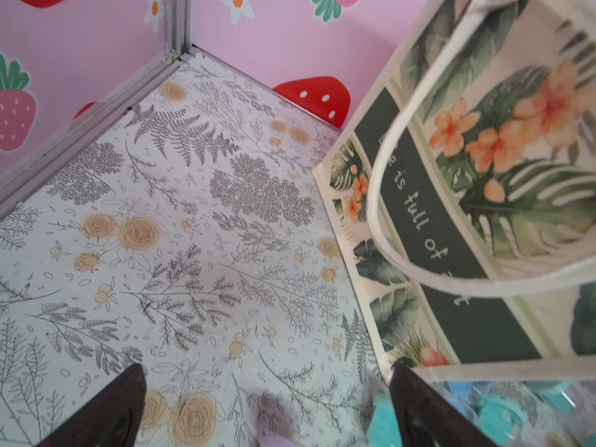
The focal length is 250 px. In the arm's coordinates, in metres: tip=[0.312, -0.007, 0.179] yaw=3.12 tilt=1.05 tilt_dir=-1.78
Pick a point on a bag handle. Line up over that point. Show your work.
Bag handle: at (523, 284)
Spot straight below the gripper: (214, 386)
Gap right in the picture ≈ 0.171 m
Gap up in the picture ≈ 0.051 m
Picture right, in the arm's axes = (cos(yaw), sin(yaw)) = (cos(3.12), sin(3.12)) = (-1.000, 0.022)
Picture up, in the arm's axes = (-sin(yaw), cos(yaw)) = (-0.022, -1.000)
Move = gap right × picture right + gap up × picture up = 0.171 × (-1.000, 0.022) + 0.051 × (-0.022, -1.000) = (-0.172, -0.047) m
Target = tip + move = (0.312, -0.007) + (-0.172, -0.047) = (0.140, -0.054) m
Length of the move = √((-0.172)² + (-0.047)²) = 0.178 m
Lined up before the move (within 0.02 m)? 0.178 ≥ 0.02, so no
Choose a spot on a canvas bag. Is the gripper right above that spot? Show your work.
Canvas bag: at (489, 210)
Spot straight below the gripper: (214, 386)
Gap right in the picture ≈ 0.178 m
Gap up in the picture ≈ 0.108 m
Picture right, in the arm's axes = (cos(yaw), sin(yaw)) = (cos(3.12), sin(3.12)) = (-1.000, 0.022)
Picture up, in the arm's axes = (-sin(yaw), cos(yaw)) = (-0.022, -1.000)
Move = gap right × picture right + gap up × picture up = 0.178 × (-1.000, 0.022) + 0.108 × (-0.022, -1.000) = (-0.180, -0.104) m
Target = tip + move = (0.312, -0.007) + (-0.180, -0.104) = (0.132, -0.111) m
Length of the move = √((-0.180)² + (-0.104)²) = 0.208 m
Lined up (within 0.02 m)? 0.208 ≥ 0.02, so no
